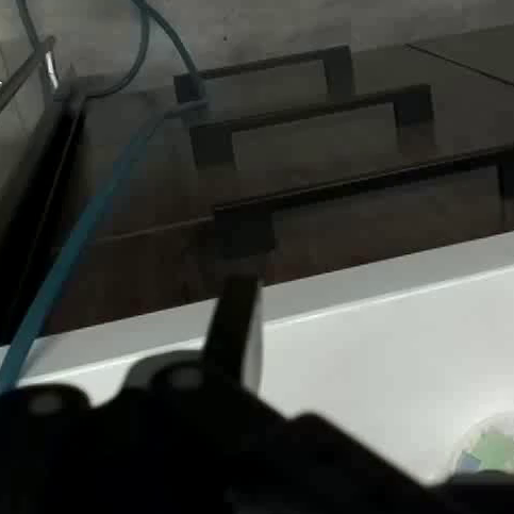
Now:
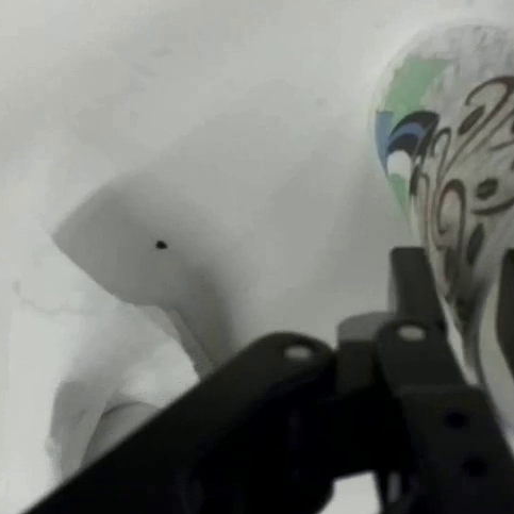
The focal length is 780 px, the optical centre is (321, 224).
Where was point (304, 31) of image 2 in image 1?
[441, 395]
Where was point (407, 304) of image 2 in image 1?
on the gripper
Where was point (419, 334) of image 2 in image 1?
on the gripper
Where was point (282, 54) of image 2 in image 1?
[425, 404]
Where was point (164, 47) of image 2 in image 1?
[368, 382]
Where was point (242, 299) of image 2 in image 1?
out of view
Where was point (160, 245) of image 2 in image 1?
hidden
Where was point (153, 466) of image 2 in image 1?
on the gripper
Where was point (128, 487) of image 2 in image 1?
on the gripper
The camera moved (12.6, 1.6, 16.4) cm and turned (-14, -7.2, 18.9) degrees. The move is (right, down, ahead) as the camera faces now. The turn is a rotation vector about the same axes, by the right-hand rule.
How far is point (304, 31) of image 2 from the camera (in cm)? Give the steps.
Match in image 1: (441, 395)
Lens distortion: small
Without the rotation = (441, 395) rotated by (14, 7.2, -18.9) degrees = (558, 142)
Parallax in x = 558 - 304 = 254 px
Pixels from centre = 558 - 321 = 237 px
Depth = (focal length * move right - pixels from centre * move ahead) / parallax = (780 * 12.6 - 237 * 16.4) / 254 = (9828 - 3886.8) / 254 = 5941.2 / 254 = 23.4 cm
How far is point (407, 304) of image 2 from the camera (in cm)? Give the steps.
Match in image 1: it moves with the camera, so can't triangulate
Depth by eye ≈ 14.3 cm
